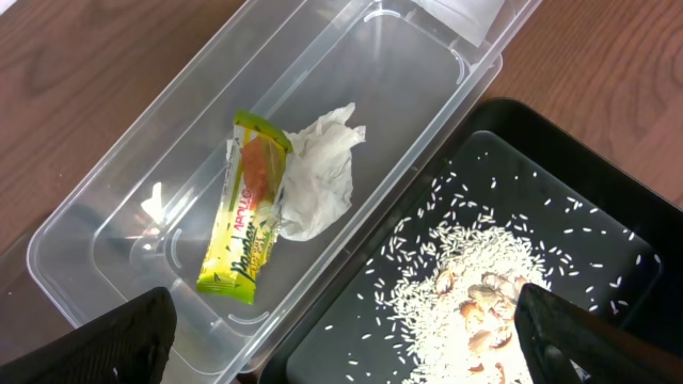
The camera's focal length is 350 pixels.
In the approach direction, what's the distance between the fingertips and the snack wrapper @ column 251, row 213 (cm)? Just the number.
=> 13.8
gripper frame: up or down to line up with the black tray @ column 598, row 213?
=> down
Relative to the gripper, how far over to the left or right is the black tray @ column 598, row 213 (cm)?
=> right by 19.6
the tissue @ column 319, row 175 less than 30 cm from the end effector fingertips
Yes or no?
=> Yes
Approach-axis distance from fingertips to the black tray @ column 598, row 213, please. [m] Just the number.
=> 0.159
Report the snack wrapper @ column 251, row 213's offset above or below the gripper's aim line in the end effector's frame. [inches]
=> down by 1.7
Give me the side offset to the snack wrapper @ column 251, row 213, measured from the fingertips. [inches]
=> left by 2.4
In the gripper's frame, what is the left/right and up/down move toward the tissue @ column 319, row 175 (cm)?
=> left by 1.5, then down by 2.5
